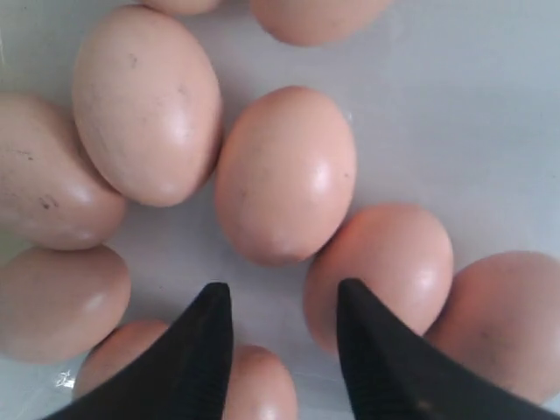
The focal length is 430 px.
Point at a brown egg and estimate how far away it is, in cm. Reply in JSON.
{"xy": [57, 203], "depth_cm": 13.0}
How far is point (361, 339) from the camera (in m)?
0.092
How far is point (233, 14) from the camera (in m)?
0.148
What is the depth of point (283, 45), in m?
0.151
